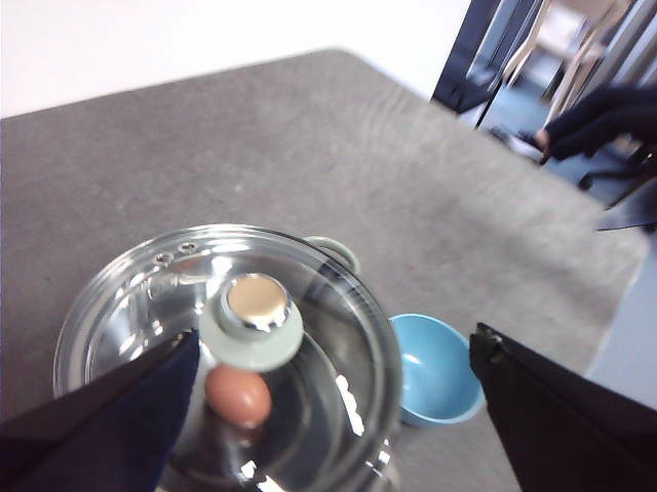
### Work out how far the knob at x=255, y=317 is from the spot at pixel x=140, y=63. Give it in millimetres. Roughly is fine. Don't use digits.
six hundred thirty-four millimetres

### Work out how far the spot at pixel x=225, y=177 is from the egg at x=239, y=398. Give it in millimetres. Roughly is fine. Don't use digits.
three hundred eighty-nine millimetres

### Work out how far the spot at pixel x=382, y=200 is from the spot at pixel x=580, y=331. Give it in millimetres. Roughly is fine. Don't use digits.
three hundred thirty-three millimetres

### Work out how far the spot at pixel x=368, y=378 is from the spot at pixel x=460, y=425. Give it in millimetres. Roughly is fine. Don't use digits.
one hundred seventy-six millimetres

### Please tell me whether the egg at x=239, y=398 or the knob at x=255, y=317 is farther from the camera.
the egg

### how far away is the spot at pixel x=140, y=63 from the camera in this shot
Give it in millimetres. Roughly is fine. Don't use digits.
seven hundred sixty-one millimetres

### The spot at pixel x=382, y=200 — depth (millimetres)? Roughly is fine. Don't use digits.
seven hundred thirty-one millimetres

